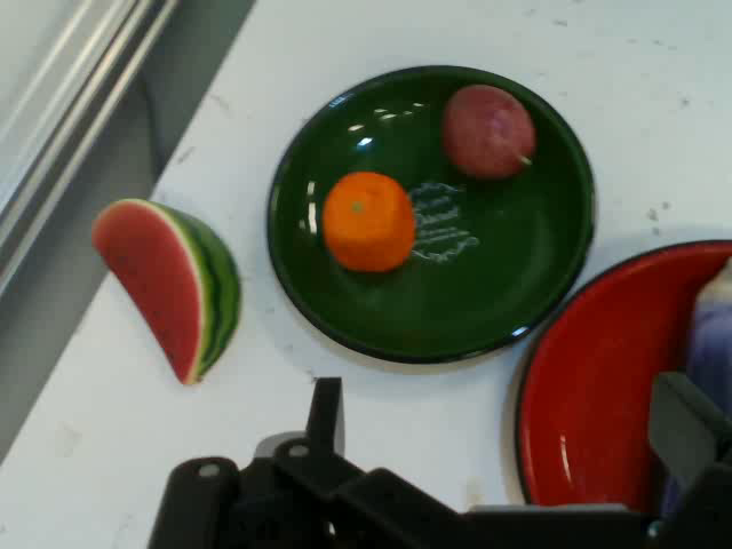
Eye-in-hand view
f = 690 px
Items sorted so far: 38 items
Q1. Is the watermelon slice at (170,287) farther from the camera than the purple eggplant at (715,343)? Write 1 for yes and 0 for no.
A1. 1

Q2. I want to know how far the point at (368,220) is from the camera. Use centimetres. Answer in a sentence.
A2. The camera is 45.1 cm from the point at (368,220).

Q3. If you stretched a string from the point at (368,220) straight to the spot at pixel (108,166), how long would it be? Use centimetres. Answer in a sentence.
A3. That's roughly 43.7 cm.

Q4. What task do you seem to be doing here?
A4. Moving toy-like food items between plates and table

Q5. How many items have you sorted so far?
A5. 38 items

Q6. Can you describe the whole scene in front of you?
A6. A white table holds a green plate with an orange and a dark red round fruit on it, and a watermelon slice lies to its left. At the right edge is part of a red plate with a purple object on it. The black gripper shows along the bottom, and a metal rail runs past the table at the upper left.

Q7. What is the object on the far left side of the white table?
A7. A watermelon slice

